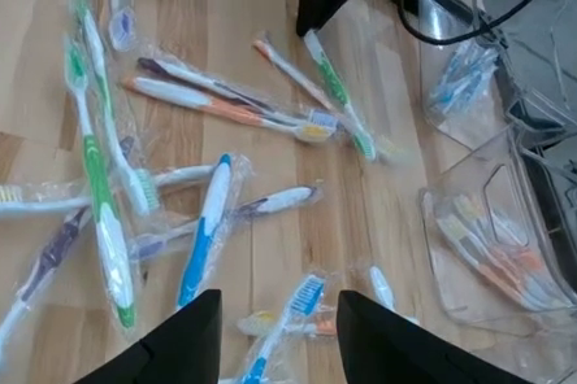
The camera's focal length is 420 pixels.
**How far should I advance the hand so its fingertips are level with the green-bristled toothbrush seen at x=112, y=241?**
Approximately 12.1 cm.

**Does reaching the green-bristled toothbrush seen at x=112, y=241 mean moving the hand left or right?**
Left.

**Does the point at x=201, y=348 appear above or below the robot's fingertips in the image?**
Below.

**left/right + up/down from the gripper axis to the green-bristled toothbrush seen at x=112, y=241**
Left 8.2 cm; down 3.0 cm.

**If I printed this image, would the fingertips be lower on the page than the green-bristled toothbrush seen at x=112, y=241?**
Yes.

